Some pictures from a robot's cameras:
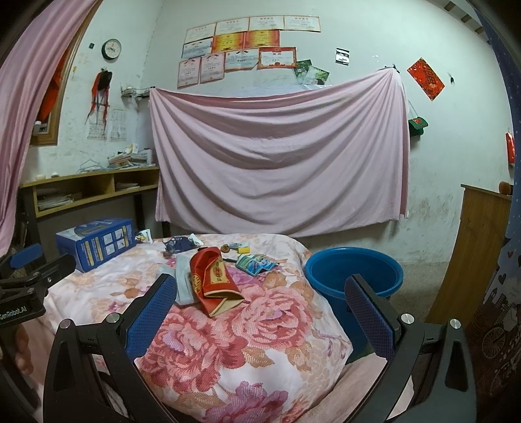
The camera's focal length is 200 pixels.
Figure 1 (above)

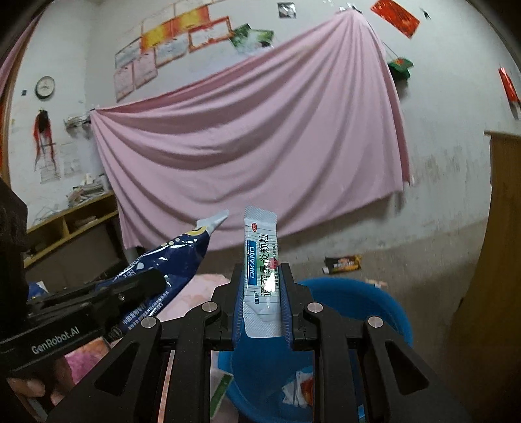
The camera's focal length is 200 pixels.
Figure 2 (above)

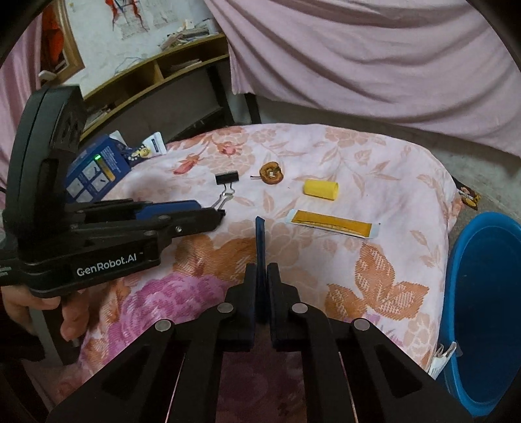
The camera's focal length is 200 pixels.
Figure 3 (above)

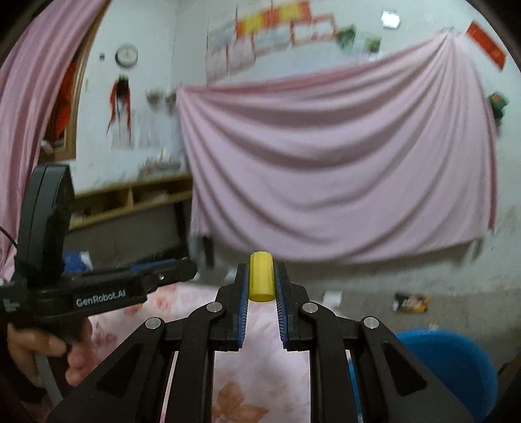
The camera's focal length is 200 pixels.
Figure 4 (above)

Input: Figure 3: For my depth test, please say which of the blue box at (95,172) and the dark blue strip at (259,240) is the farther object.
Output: The blue box is further.
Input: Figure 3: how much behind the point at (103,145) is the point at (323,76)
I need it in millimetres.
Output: Depth difference is 487 mm.
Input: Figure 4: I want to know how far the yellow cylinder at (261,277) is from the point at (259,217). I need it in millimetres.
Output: Just about 970 mm.
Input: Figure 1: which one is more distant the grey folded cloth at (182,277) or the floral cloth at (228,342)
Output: That would be the grey folded cloth.
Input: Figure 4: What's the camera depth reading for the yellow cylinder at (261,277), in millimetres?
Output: I'd say 111 mm.
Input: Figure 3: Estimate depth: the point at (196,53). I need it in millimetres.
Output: About 795 mm from the camera.
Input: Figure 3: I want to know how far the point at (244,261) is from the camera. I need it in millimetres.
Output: It's about 134 mm away.
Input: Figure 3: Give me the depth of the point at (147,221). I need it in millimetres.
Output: I'd say 107 mm.
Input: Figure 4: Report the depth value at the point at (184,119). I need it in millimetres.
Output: Somewhere near 1166 mm.
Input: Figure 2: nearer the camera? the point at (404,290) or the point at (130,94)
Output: The point at (404,290) is closer.
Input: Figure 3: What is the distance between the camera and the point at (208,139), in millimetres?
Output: The camera is 285 mm from the point at (208,139).
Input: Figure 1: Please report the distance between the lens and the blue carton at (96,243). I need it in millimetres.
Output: I'd say 329 mm.
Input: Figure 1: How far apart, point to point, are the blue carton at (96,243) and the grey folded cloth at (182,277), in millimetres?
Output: Around 253 mm.
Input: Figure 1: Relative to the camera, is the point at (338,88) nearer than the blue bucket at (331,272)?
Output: No
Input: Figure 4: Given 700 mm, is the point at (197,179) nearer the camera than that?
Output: No
